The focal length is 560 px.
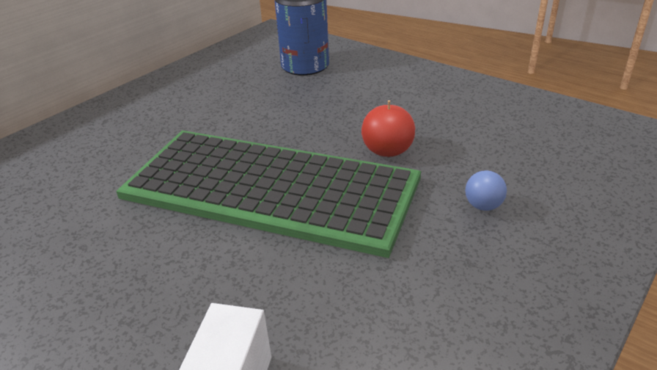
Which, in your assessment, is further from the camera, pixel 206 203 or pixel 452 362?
pixel 206 203

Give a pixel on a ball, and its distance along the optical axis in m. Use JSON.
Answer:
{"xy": [485, 190], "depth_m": 0.539}

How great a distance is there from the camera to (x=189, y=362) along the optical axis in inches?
14.43

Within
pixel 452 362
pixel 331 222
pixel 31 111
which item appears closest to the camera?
pixel 452 362

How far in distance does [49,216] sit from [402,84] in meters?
0.483

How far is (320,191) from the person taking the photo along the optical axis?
1.880 feet

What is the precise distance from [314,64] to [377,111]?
0.755 ft

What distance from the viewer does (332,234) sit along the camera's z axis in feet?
1.719

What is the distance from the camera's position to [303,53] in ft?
2.652

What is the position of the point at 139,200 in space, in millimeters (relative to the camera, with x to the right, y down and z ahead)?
(-200, 16, 592)

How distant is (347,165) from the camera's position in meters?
0.609

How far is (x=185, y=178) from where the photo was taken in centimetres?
60.3

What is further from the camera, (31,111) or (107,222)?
(31,111)

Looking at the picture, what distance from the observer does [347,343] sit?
1.447ft

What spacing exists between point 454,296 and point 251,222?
20.6 cm

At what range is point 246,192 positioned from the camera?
57.7 centimetres

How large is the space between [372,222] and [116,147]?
35.4 centimetres

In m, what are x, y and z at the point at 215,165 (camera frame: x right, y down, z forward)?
(-0.126, -0.022, 0.622)

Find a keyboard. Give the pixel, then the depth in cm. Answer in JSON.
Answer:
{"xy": [279, 191], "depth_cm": 57.9}
